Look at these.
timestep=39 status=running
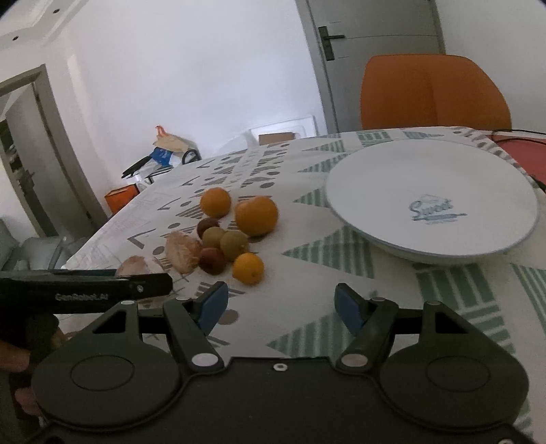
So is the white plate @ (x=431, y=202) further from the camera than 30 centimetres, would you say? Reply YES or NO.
NO
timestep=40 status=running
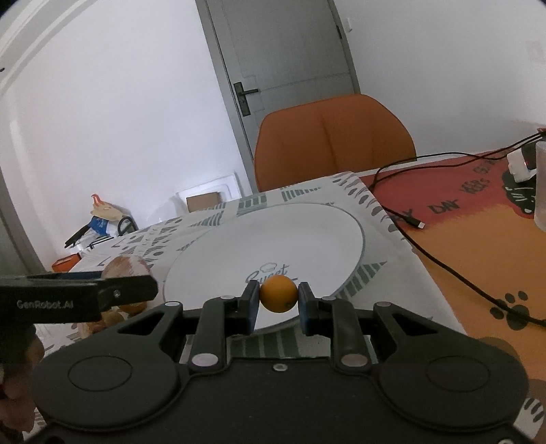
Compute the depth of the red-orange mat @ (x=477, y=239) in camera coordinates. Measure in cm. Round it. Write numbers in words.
Twenty-two centimetres
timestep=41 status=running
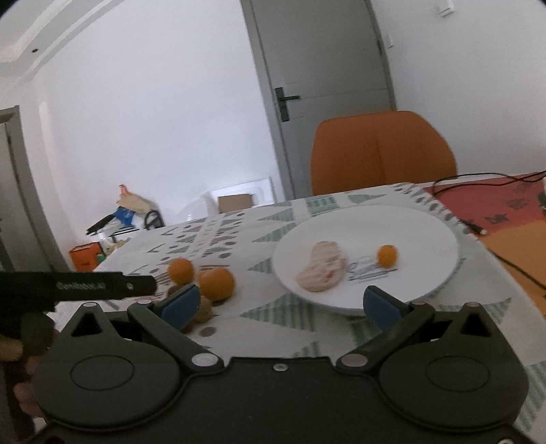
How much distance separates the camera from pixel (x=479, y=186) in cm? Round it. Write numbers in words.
Forty-one centimetres
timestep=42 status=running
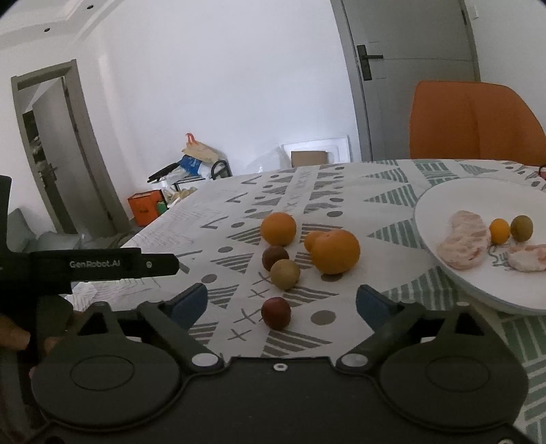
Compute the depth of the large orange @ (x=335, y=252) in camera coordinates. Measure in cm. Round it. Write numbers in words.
Twenty centimetres
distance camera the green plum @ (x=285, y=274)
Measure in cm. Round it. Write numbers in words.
Twenty-one centimetres
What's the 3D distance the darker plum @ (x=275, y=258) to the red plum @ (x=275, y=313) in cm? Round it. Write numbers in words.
Six centimetres
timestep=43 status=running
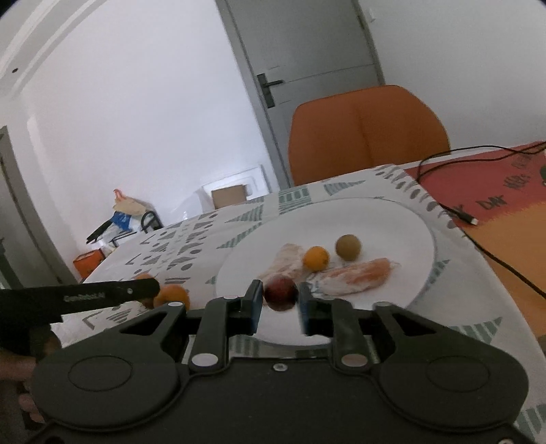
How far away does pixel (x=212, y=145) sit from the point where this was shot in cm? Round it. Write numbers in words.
One hundred sixty centimetres
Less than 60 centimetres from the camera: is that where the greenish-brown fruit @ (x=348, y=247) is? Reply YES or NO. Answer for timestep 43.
YES
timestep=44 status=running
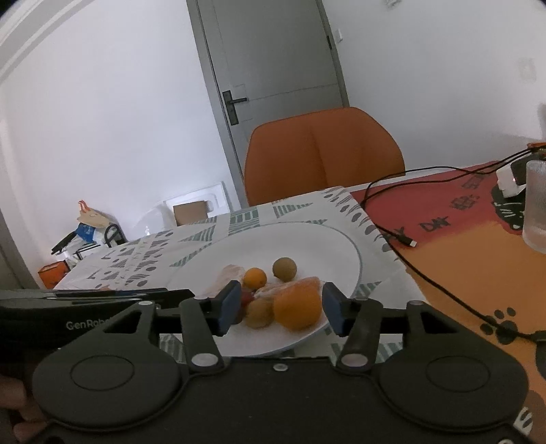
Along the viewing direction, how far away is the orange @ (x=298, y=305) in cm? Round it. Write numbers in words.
Eighteen centimetres
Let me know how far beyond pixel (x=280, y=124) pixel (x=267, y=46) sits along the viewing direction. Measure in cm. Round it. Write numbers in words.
Sixty centimetres
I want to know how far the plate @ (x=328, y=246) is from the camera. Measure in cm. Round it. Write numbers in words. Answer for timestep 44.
Twenty-seven centimetres
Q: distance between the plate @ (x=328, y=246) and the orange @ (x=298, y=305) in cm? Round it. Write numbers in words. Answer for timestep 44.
Ten centimetres
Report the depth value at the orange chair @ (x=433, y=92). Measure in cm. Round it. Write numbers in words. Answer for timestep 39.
Fifty-five centimetres
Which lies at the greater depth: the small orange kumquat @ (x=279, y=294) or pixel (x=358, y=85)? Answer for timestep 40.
Pixel (x=358, y=85)
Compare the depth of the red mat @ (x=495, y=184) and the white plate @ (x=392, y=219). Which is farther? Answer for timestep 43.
The red mat
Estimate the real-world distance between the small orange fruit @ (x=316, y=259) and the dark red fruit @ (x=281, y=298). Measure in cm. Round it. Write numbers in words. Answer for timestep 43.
Thirteen centimetres
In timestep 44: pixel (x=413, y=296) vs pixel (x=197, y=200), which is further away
Pixel (x=197, y=200)
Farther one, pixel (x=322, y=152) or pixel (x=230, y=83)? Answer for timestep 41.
Pixel (x=230, y=83)
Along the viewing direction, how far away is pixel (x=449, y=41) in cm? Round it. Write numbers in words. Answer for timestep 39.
Ninety-four centimetres
